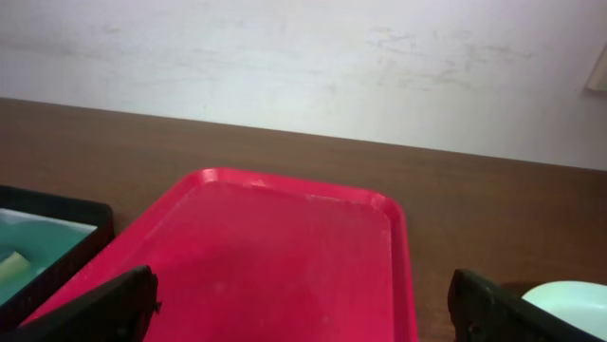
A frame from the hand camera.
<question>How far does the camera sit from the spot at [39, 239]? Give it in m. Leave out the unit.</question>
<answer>0.329</answer>
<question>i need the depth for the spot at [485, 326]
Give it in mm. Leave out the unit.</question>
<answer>77</answer>
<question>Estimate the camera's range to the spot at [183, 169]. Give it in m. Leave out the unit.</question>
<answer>0.491</answer>
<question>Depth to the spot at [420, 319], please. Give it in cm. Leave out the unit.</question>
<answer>27.6</answer>
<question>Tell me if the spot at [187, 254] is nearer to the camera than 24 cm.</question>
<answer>Nope</answer>
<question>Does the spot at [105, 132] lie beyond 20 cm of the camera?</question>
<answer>Yep</answer>
